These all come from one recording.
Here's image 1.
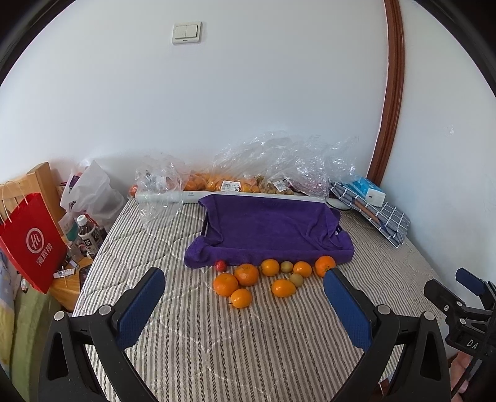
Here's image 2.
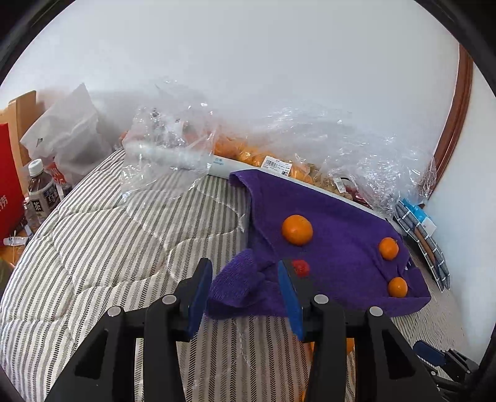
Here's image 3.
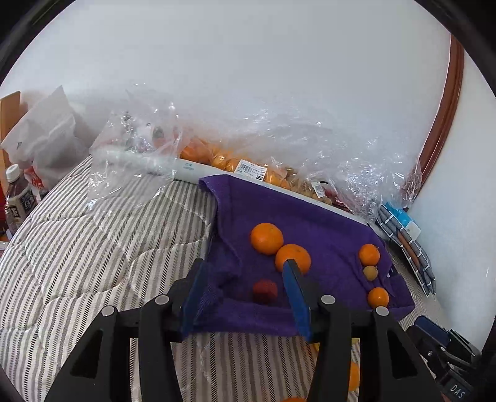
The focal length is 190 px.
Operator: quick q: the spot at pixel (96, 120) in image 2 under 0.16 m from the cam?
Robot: No
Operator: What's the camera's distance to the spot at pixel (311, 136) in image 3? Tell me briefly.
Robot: Maybe 0.409 m.
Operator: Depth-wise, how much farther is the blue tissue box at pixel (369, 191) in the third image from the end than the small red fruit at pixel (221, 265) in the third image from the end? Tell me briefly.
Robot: Roughly 0.215 m farther from the camera.
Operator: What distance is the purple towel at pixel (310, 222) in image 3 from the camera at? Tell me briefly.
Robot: 0.318 m.
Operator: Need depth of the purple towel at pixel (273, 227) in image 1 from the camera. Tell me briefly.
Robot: 0.465 m, roughly.
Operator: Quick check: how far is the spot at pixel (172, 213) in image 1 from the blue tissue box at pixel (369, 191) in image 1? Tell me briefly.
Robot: Estimated: 0.623 m.
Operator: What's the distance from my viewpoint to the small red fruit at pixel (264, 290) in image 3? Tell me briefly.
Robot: Roughly 0.166 m.
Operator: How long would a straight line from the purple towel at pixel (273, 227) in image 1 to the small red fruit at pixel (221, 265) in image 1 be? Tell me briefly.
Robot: Around 0.182 m.
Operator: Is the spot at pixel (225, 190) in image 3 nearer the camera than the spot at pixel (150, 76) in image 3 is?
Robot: Yes
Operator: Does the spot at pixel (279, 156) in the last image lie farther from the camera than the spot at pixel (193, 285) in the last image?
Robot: Yes
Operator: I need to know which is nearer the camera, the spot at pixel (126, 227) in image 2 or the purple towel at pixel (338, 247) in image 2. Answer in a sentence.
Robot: The spot at pixel (126, 227) in image 2 sits closer.
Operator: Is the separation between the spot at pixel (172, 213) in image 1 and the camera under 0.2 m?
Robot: No
